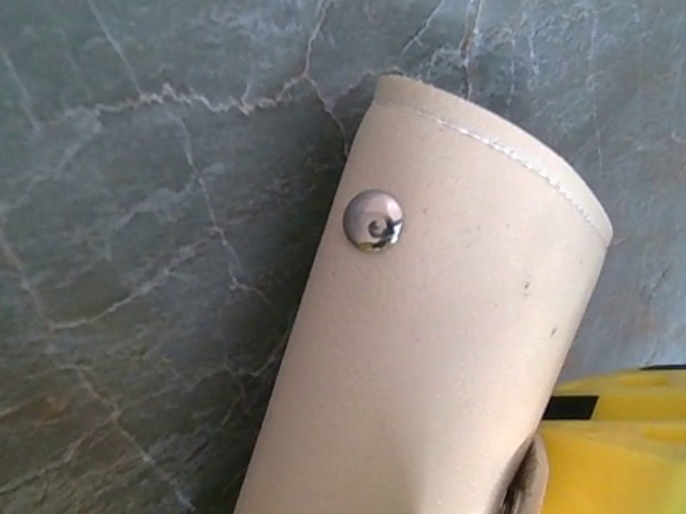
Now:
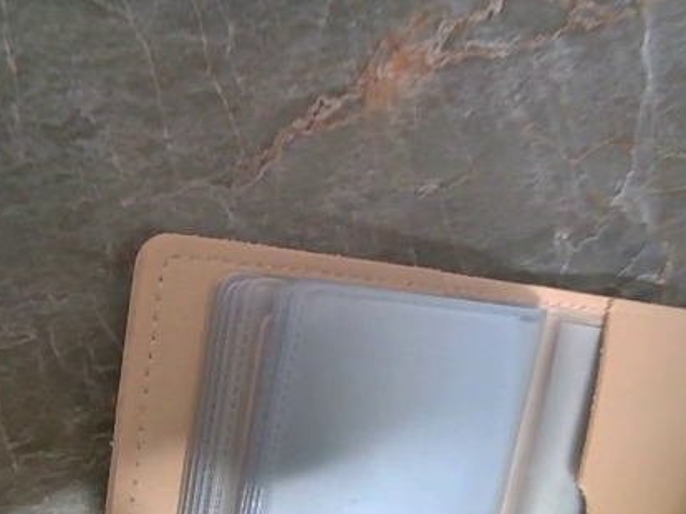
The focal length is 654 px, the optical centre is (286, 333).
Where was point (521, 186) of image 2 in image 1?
out of view
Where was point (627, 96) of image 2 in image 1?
out of view
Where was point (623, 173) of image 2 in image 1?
out of view
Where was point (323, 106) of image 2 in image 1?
out of view
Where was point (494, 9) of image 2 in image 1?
out of view
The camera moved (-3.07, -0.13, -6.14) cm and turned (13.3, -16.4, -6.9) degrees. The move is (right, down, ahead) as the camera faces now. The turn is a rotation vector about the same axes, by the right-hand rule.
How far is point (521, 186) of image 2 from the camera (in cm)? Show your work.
In image 1: out of view, so can't triangulate
Depth ≈ 13.1 cm
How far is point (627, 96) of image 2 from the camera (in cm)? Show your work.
In image 1: out of view, so can't triangulate
Depth ≈ 13.6 cm
